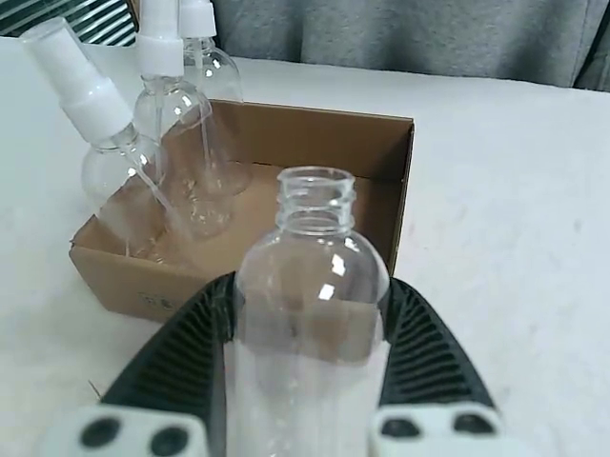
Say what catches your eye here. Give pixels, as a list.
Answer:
- clear bottle (314, 276)

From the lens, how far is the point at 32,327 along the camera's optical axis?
0.239 meters

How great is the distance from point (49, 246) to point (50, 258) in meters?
0.012

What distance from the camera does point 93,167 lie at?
174mm

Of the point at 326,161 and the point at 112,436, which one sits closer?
the point at 112,436

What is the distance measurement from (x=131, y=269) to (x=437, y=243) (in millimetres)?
181

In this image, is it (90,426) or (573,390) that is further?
(573,390)

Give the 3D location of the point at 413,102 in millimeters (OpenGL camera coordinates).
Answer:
(91, 116, -394)

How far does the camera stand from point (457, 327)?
0.231m

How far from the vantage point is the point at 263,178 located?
0.316 metres

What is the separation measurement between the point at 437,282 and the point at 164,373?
0.194 meters

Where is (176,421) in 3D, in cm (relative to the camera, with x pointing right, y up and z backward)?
(-2.3, -3.3, -7.3)

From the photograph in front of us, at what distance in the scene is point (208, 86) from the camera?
0.844ft

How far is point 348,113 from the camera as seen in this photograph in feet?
0.891

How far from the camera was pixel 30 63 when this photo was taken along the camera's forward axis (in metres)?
0.478

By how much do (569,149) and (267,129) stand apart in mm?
235

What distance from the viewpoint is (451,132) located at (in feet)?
1.179

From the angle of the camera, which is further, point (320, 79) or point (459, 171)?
point (320, 79)
